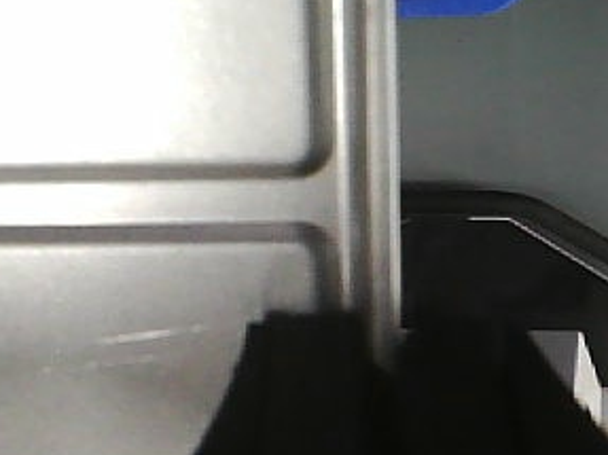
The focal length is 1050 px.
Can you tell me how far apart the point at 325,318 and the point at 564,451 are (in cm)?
3.4

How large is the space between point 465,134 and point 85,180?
0.904 metres

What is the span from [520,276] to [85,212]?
0.877 metres

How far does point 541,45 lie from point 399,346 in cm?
91.7

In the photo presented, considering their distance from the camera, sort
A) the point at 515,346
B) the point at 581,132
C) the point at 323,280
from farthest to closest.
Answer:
the point at 581,132 > the point at 323,280 > the point at 515,346

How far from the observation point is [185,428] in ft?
0.486

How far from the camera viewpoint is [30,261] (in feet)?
0.488

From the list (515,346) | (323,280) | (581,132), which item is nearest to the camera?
(515,346)

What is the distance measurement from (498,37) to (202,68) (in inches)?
36.64

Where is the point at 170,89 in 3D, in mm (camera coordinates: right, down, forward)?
(-18, -18, 139)

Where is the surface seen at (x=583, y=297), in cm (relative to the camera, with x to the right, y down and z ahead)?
(25.8, 6.5, 96.7)

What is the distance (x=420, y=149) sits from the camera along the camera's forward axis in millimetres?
1087

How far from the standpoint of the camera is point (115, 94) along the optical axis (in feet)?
0.461

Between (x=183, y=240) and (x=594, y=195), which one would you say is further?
(x=594, y=195)

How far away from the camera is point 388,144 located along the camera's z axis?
5.13 inches

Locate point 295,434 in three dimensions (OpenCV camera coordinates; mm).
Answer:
(-1, 19, 99)

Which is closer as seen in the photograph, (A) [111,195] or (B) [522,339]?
(B) [522,339]

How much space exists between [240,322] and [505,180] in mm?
913

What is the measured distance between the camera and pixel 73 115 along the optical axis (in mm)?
142

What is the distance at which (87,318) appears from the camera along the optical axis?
0.491 feet

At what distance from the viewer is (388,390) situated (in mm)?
107

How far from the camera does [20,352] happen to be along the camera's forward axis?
15.3cm

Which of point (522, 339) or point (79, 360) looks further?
point (79, 360)
